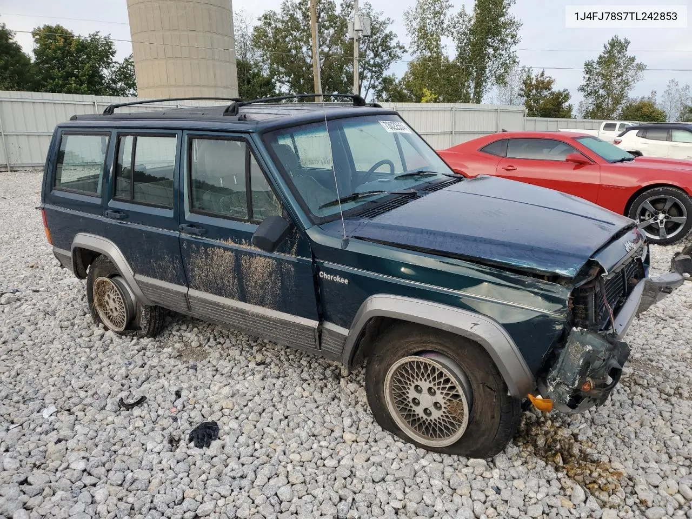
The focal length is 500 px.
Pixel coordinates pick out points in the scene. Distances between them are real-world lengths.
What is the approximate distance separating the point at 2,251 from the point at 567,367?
831cm

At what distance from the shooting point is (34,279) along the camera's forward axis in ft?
20.7

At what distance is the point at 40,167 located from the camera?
1816cm

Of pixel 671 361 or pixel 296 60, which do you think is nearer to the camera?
pixel 671 361

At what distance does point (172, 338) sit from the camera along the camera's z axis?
4.56m

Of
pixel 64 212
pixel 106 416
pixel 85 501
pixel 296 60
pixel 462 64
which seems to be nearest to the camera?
pixel 85 501

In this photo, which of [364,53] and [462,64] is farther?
[364,53]

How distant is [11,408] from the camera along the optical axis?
355cm

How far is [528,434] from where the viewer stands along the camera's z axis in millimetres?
3064

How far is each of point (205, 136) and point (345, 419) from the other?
2.16 meters

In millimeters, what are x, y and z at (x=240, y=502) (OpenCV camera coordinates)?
(-563, 1295, 2645)

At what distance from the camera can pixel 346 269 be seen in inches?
112

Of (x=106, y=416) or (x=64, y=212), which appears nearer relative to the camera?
(x=106, y=416)

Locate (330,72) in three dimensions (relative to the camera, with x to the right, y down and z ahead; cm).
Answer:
(-134, -1620, 4306)

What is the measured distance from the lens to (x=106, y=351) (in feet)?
14.4

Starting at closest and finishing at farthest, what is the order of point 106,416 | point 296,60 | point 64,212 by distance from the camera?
1. point 106,416
2. point 64,212
3. point 296,60

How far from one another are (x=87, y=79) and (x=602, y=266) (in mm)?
43312

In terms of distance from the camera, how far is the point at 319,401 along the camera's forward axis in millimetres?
3510

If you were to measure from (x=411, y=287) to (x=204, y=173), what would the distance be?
5.87 ft

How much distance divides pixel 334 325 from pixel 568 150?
607 cm

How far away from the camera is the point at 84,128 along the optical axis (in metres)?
4.37

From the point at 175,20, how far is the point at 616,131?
21.7 metres

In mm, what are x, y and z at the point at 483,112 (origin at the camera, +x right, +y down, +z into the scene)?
(6397, -6851, 23172)
